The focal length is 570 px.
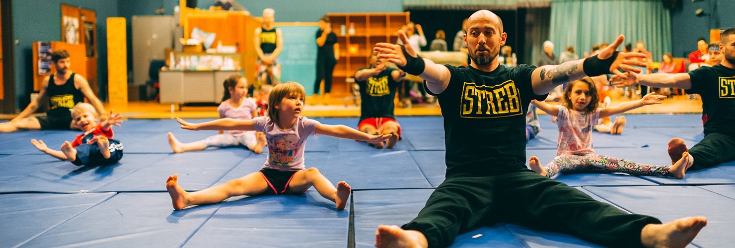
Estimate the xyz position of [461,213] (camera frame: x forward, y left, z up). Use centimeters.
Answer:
(261, -43, -41)

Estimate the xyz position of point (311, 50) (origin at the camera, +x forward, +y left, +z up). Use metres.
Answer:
(14.12, 1.40, 1.82)

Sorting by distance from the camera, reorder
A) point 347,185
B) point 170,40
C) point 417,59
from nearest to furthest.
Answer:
1. point 417,59
2. point 347,185
3. point 170,40

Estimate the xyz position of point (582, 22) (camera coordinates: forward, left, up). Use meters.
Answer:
(16.28, -6.16, 2.91)

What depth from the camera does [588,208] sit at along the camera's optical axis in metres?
2.55

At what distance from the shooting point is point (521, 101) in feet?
9.80

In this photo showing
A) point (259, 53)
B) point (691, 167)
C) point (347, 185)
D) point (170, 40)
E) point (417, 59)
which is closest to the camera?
point (417, 59)

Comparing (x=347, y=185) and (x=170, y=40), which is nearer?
(x=347, y=185)

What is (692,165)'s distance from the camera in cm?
432

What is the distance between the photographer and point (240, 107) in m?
5.89

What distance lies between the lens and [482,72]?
3037mm

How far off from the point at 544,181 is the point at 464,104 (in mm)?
555

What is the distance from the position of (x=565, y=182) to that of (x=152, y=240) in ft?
8.80

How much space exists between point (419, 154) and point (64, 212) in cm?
310

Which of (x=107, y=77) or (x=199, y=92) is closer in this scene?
(x=199, y=92)

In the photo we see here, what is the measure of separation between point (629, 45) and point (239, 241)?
13856mm

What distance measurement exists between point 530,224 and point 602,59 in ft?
2.88

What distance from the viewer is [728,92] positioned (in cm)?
464

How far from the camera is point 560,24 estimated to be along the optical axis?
1639 centimetres

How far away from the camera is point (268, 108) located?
360cm

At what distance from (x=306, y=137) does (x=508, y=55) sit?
11.6 m

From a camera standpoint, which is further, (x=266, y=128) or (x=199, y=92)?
(x=199, y=92)

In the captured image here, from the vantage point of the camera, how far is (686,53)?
15953 millimetres
